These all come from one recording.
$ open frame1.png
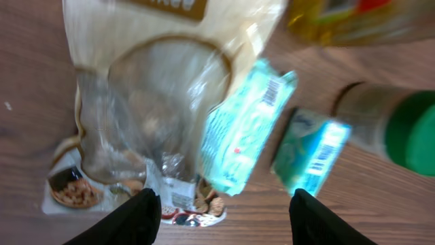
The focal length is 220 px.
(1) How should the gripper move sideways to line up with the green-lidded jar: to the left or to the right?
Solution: right
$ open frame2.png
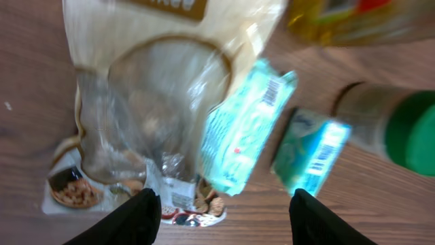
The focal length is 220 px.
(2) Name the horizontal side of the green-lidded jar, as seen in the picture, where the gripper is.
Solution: left
